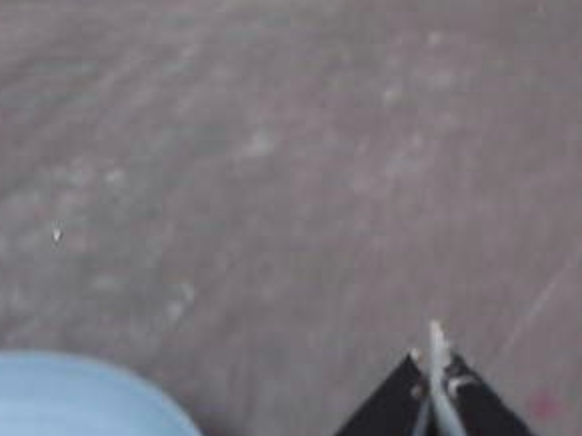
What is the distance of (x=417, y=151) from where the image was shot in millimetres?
460

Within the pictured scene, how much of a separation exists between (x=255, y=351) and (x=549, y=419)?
11.6cm

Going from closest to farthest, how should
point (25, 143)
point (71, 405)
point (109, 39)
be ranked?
1. point (71, 405)
2. point (25, 143)
3. point (109, 39)

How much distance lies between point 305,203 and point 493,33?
21.9cm

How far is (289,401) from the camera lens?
326mm

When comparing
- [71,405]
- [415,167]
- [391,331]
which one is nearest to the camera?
[71,405]

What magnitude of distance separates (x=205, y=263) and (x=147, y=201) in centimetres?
7.0

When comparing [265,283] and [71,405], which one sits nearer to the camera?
[71,405]

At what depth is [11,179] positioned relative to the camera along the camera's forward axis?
1.658 feet

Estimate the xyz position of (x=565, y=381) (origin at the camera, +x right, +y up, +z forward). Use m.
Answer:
(0.095, -0.057, 0.306)

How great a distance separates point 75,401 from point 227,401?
51 mm

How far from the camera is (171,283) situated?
0.399 meters

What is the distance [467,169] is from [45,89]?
0.300 m

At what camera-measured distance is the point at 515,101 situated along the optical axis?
0.490 meters

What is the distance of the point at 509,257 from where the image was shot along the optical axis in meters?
0.372

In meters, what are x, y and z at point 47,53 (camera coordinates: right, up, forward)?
(-0.166, 0.115, 0.660)

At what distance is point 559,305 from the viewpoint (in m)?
0.340

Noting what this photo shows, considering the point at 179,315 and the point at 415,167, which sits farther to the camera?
the point at 415,167

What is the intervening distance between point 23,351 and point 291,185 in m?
0.145

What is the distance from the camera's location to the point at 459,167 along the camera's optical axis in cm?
43.9

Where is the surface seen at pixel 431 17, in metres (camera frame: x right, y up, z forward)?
(0.096, 0.140, 0.618)

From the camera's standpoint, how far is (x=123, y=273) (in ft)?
1.355

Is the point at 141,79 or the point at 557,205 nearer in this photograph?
the point at 557,205
